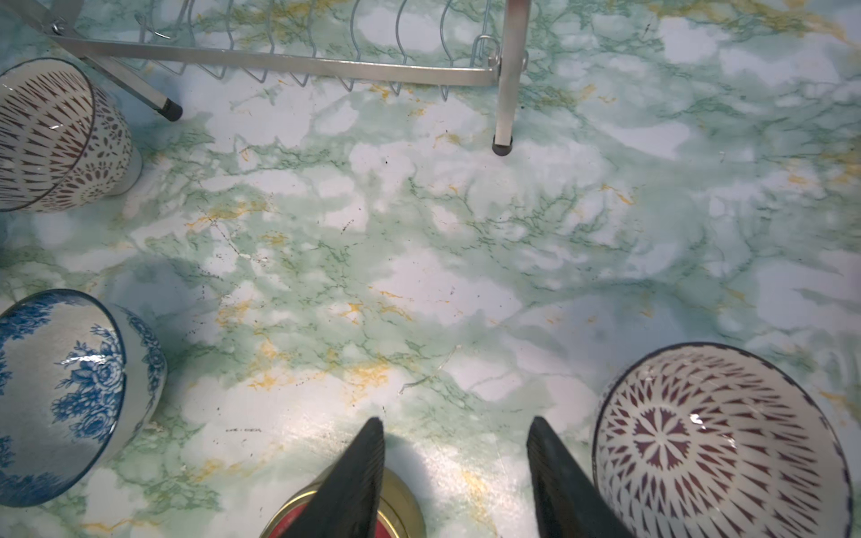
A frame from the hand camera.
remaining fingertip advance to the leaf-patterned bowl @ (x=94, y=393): 3.8 in
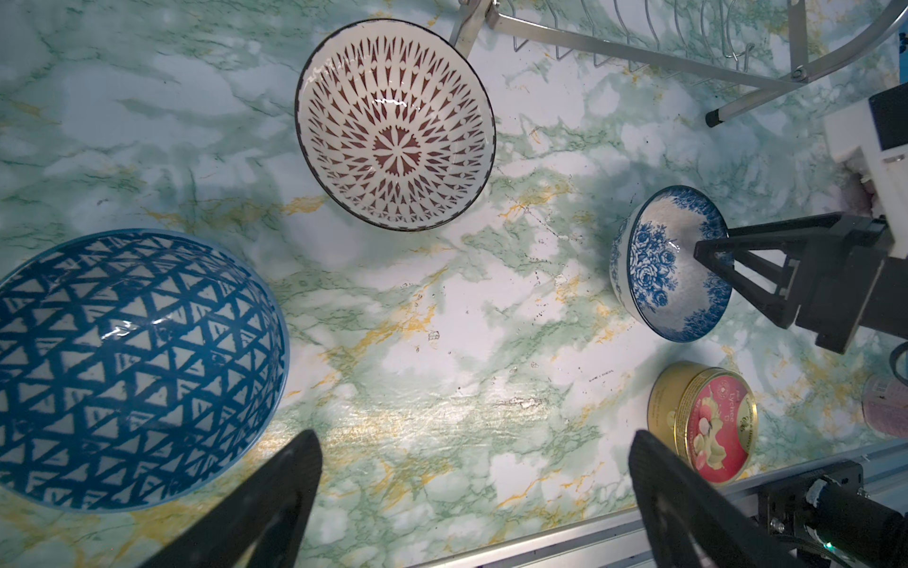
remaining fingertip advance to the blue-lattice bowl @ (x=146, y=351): 3.1 in
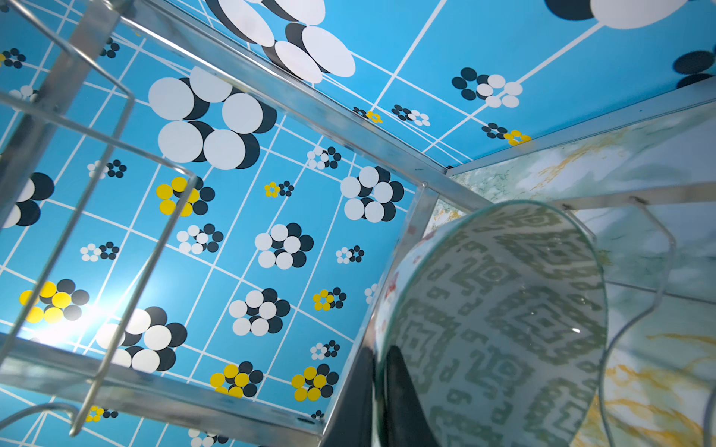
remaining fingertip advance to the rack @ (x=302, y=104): 3.3 in
